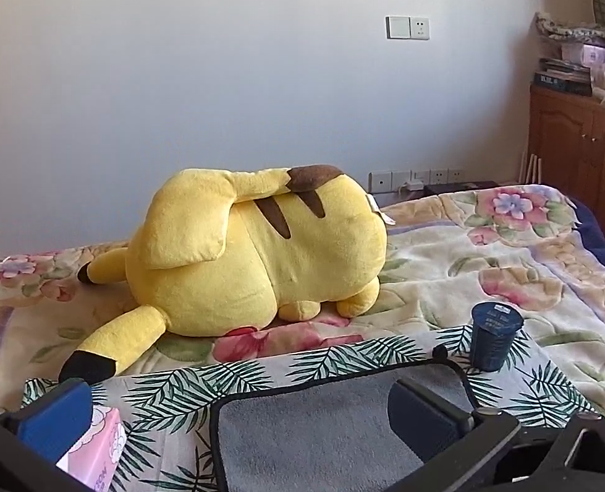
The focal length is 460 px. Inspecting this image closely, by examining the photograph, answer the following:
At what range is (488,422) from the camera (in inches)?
3.56

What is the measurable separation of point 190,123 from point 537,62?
1.392m

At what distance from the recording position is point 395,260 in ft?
2.631

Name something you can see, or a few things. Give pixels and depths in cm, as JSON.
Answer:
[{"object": "palm-leaf cloth", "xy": [301, 361], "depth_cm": 54.1}, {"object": "yellow plush", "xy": [258, 262], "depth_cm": 61.1}, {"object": "blue cup", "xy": [494, 335], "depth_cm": 48.6}, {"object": "grey towel", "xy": [319, 434], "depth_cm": 42.5}]

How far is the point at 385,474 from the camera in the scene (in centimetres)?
36.9

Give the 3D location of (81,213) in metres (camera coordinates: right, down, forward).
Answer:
(-0.779, -0.123, 1.502)

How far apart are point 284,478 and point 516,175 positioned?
5.800 ft

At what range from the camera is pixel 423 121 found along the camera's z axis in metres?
1.623

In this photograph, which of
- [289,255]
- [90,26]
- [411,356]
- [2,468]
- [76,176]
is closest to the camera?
[2,468]

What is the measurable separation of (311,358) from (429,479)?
0.488 metres

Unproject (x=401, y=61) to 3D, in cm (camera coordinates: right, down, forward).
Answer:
(36.5, -65.1, 151.7)

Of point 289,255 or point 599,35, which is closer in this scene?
point 289,255

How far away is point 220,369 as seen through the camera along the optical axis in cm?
52.6

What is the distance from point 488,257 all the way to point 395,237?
0.601 ft

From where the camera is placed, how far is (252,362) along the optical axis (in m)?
0.538

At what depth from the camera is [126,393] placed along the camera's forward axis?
0.483 meters

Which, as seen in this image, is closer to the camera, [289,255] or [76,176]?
[289,255]

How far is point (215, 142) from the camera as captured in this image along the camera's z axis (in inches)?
59.32
